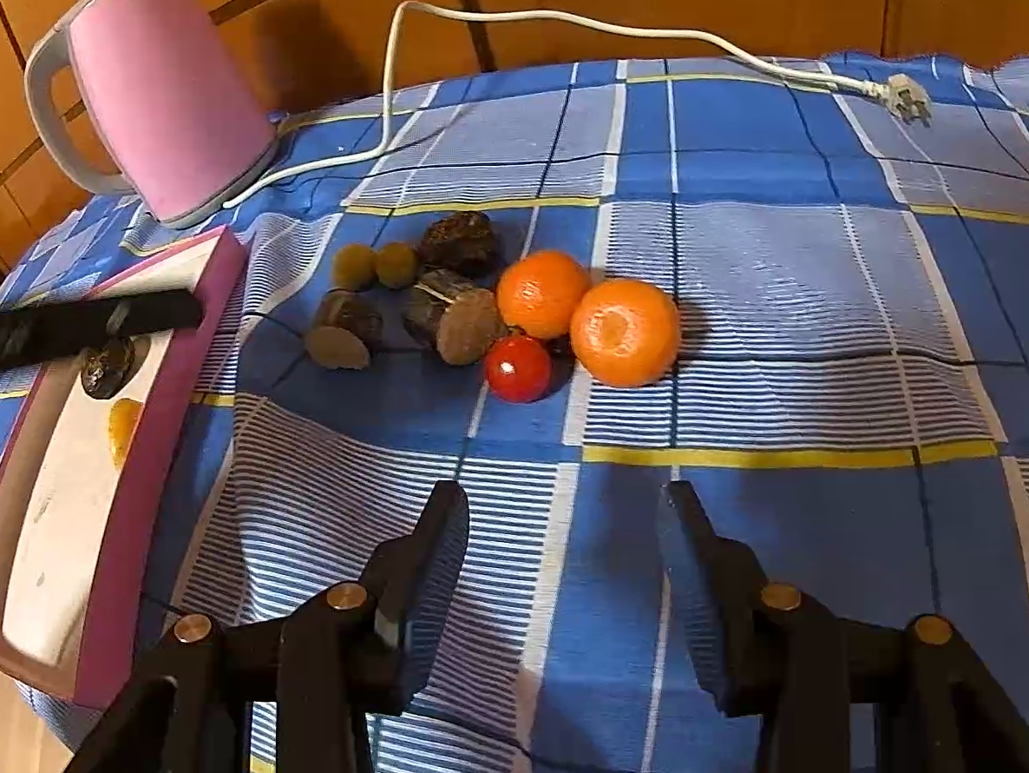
Drawing a vertical divider line midway between the small red tomato @ (518,361) and the pink kettle, which side of it is the pink kettle on, right or left?

Left

Suppose the small red tomato @ (518,361) got nudged directly toward the pink kettle. Would it move to the right or left in the image?

Left

With +z pointing forward from the camera, does the pink kettle have the lesser z coordinate compared with the small red tomato @ (518,361)?

No

If the photo were flipped upside down, which of the pink kettle or the small red tomato @ (518,361) would end up nearer the bottom edge?

The pink kettle

